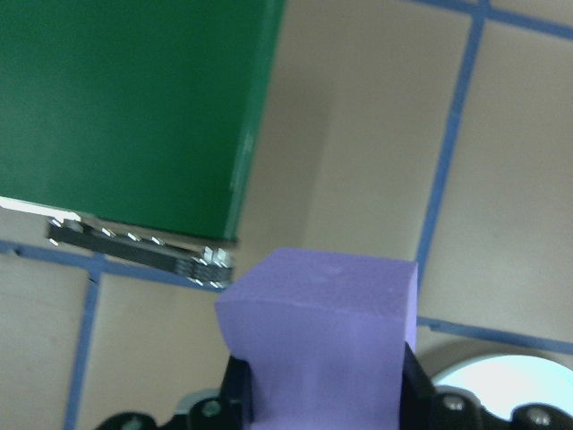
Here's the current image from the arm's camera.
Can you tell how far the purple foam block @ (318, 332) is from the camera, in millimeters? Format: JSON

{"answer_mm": 134}

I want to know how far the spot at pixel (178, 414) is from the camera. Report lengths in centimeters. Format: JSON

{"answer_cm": 11.0}

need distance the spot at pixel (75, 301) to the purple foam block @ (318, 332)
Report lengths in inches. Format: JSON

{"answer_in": 9.3}

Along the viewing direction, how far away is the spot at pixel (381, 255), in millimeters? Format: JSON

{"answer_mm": 308}

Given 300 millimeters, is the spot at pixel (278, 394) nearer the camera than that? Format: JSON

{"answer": true}

